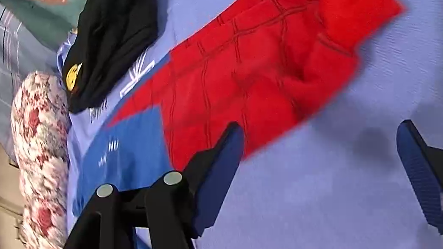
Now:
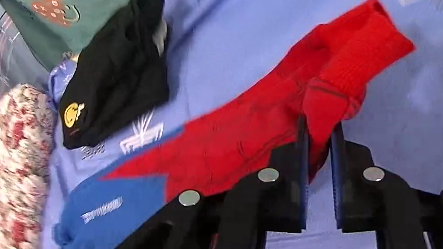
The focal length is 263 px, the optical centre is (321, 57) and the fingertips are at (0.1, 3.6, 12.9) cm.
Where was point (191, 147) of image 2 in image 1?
[179, 74]
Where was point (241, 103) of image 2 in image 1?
[222, 22]
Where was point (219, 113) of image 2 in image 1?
[202, 33]
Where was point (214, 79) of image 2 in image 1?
[198, 2]
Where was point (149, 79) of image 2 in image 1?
[138, 18]
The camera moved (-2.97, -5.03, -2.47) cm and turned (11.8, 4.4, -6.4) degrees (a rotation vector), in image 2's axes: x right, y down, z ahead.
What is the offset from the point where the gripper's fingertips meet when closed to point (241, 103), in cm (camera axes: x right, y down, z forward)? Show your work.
Match in image 1: (222, 22)
Lens distortion: too large to triangulate
Depth by eye ≈ 24.1 cm
Right of the camera ≈ -7.7 cm
Down from the camera ≈ 4.4 cm
Offset = (right, down, depth) − fingertips = (-7.7, 4.4, 24.1) − (0.1, 3.6, 12.9) = (-7.8, 0.8, 11.2) cm
If I closed now, would that point be between the fingertips? no
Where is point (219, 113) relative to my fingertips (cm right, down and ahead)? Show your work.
Match in image 1: (202, 33)
Lens distortion: too large to triangulate
Depth by eye ≈ 25.0 cm
Right of the camera ≈ -10.5 cm
Down from the camera ≈ 5.6 cm
Offset = (right, down, depth) − fingertips = (-10.5, 5.6, 25.0) − (0.1, 3.6, 12.9) = (-10.6, 2.0, 12.1) cm
If I closed now, would that point be between the fingertips? no
